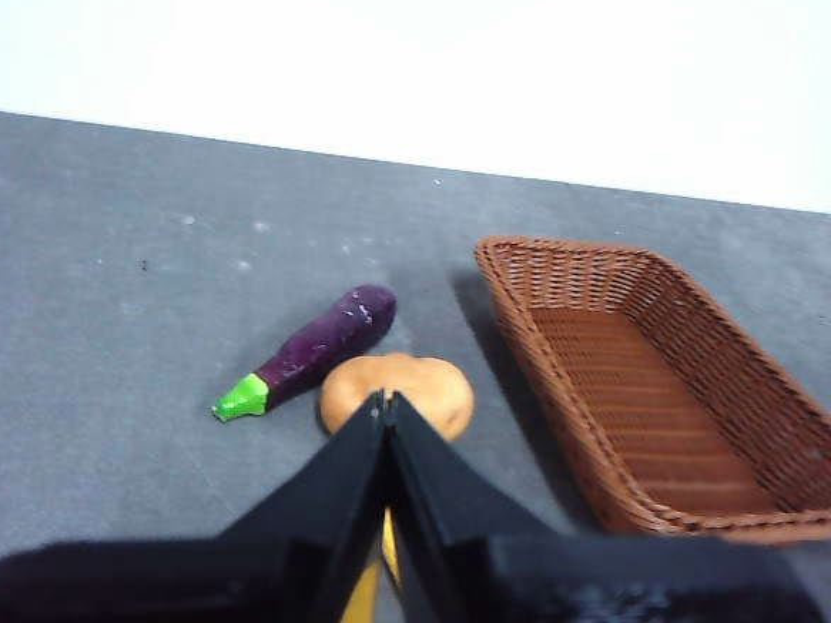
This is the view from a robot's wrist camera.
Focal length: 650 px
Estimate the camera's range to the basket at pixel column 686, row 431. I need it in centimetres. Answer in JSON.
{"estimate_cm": 47.8}
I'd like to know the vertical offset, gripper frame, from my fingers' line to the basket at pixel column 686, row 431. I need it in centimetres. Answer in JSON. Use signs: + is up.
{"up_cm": -19.8}
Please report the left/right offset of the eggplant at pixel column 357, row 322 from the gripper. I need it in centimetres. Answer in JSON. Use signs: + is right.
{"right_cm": -2.0}
